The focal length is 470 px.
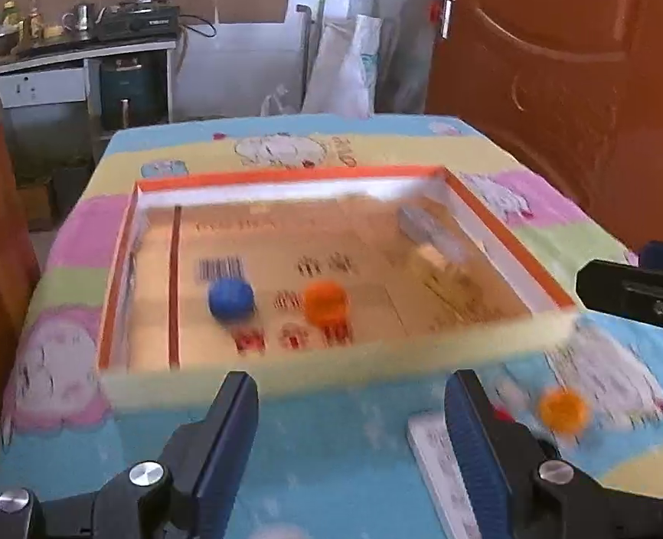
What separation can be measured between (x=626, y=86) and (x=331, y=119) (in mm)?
488

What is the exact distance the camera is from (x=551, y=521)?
0.066m

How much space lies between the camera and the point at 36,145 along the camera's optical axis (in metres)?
1.714

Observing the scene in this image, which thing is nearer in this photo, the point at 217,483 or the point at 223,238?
the point at 217,483

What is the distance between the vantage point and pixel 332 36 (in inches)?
64.95

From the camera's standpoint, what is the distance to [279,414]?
0.796ft

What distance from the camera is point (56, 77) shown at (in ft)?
4.634

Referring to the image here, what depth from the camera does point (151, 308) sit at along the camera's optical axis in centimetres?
29.7

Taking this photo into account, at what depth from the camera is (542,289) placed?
0.320m

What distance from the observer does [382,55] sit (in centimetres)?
175.3

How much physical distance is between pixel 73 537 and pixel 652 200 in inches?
31.09

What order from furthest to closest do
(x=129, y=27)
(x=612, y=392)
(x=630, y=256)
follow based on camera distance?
(x=129, y=27) > (x=630, y=256) > (x=612, y=392)

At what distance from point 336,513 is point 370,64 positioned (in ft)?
5.387

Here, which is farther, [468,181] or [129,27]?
[129,27]

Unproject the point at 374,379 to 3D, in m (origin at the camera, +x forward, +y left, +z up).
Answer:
(0.262, -0.024, -0.063)

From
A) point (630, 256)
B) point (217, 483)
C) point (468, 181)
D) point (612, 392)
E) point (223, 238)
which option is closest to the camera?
point (217, 483)

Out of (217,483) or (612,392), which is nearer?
(217,483)

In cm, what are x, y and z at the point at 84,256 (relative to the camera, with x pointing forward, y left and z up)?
(34.2, 20.0, 1.0)

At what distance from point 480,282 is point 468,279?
0.050 feet

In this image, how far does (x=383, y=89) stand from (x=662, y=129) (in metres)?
1.395

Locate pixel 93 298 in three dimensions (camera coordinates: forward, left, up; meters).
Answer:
(0.302, 0.169, -0.021)

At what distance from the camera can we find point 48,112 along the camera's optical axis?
1627 millimetres

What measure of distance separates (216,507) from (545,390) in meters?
0.243
